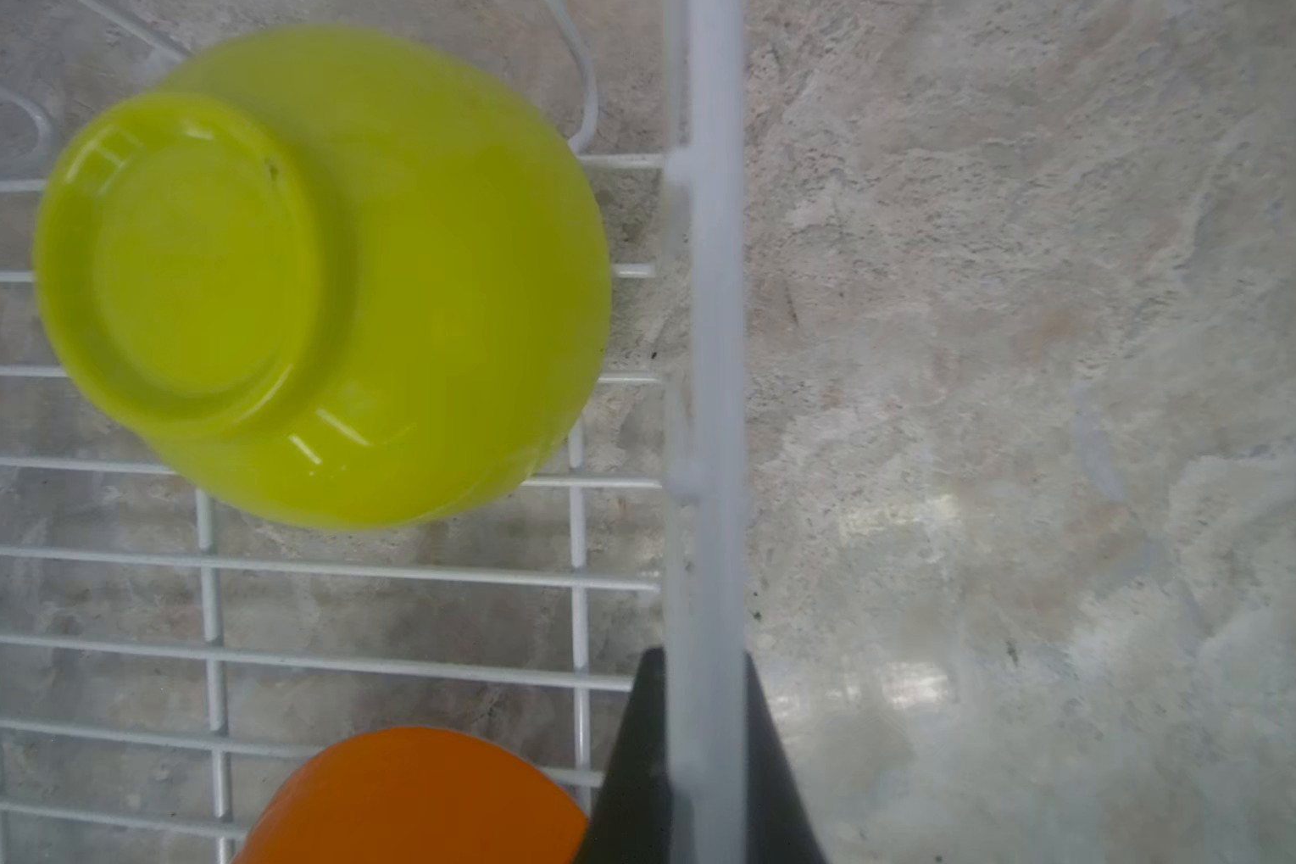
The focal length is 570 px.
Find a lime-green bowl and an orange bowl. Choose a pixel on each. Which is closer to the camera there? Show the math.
Lime-green bowl: pixel (322, 255), depth ≈ 8.8 cm
Orange bowl: pixel (413, 795), depth ≈ 13.7 cm
Compare the depths: 8.8 < 13.7
Closer to the camera: lime-green bowl
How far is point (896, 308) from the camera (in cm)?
17.2
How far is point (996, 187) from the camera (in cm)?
16.7
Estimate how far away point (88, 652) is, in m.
0.208
